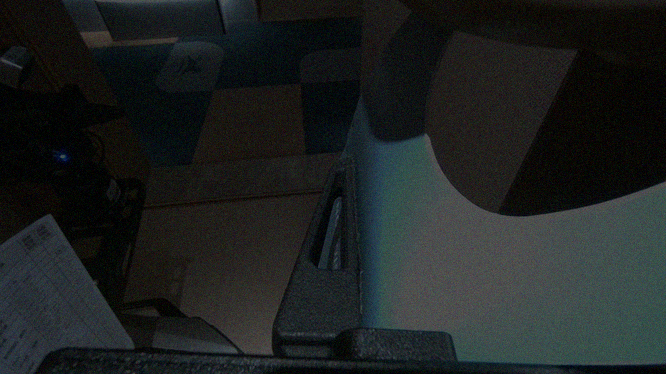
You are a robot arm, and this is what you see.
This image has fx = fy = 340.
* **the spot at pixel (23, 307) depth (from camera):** 1.2 feet
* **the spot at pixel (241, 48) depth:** 8.2 feet
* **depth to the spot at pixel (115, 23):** 8.4 feet
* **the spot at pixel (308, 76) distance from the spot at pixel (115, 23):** 5.5 feet
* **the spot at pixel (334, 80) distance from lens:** 6.9 feet
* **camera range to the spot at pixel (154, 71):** 7.5 feet
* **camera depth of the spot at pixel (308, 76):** 7.1 feet
